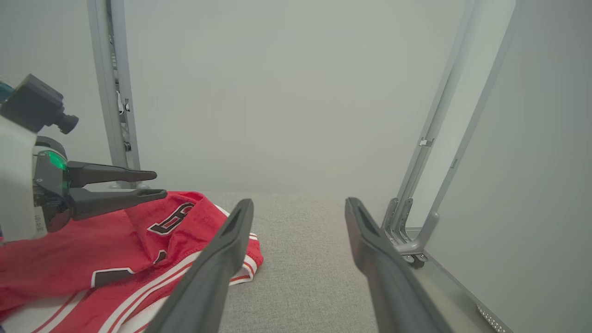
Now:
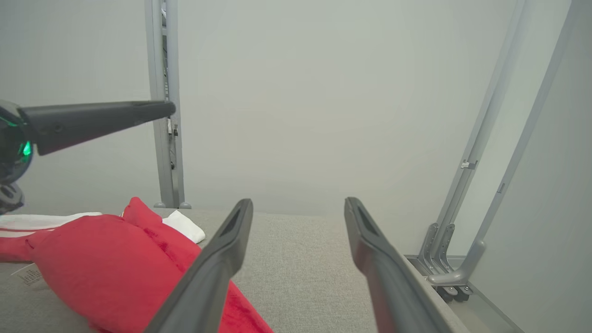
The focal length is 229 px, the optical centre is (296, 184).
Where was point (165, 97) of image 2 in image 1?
[113, 70]
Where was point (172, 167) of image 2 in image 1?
[127, 148]
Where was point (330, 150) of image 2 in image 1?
[295, 128]
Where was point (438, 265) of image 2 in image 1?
[397, 236]
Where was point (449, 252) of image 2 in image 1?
[408, 224]
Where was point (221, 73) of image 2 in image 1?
[175, 43]
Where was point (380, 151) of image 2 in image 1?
[344, 129]
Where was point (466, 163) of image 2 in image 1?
[424, 141]
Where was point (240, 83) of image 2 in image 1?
[197, 54]
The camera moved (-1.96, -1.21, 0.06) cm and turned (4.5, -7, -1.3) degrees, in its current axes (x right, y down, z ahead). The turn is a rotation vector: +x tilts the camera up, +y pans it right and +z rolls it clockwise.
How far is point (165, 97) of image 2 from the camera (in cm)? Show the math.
Match in image 1: (113, 70)
Lens distortion: small
With the camera's turn undone = (113, 70) rotated by (-4.5, 7, 1.3) degrees = (162, 96)
Parallax in x = 162 - 165 = -3 px, too small to triangulate
Estimated depth ≈ 65.1 cm
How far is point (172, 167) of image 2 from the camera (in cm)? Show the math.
Match in image 1: (127, 148)
Lens distortion: small
With the camera's turn undone = (127, 148) rotated by (-4.5, 7, 1.3) degrees = (169, 165)
Parallax in x = 169 - 172 = -3 px, too small to triangulate
Estimated depth ≈ 73.7 cm
